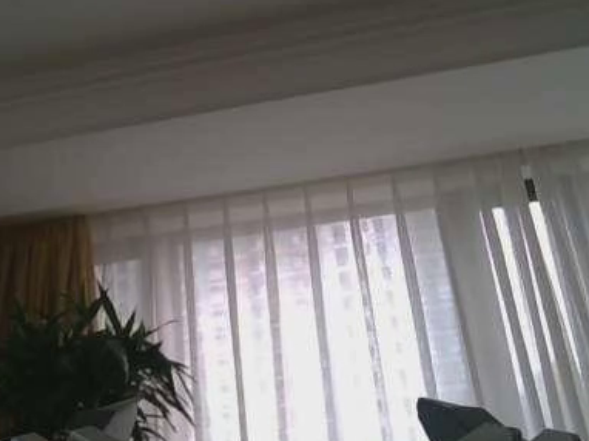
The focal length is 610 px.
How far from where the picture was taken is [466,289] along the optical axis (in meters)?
2.56

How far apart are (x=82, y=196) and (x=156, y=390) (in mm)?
917

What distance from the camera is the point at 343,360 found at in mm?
2494

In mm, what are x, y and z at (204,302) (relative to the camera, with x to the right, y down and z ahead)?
(-398, 366, 2649)

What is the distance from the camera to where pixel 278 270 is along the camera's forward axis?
8.757 feet

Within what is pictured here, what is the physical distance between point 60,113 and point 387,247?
143.2 centimetres

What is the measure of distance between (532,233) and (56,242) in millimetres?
2069

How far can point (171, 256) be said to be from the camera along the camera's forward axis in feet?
9.05

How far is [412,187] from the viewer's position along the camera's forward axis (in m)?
2.76

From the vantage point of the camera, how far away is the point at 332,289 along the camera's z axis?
261.4cm

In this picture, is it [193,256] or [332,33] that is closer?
[332,33]

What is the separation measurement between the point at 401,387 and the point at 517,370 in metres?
0.46

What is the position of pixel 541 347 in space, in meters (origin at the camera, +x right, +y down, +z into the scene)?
(0.981, 0.509, 2.452)

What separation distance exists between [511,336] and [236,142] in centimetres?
134.0

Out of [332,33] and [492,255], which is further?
[492,255]

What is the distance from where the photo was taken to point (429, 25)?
6.345 ft

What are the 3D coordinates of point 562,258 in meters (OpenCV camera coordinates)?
(1.104, 0.162, 2.592)

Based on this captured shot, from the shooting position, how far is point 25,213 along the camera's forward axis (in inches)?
101.00

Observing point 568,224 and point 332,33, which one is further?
point 568,224

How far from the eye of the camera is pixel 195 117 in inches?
77.85

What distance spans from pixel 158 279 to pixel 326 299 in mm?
769
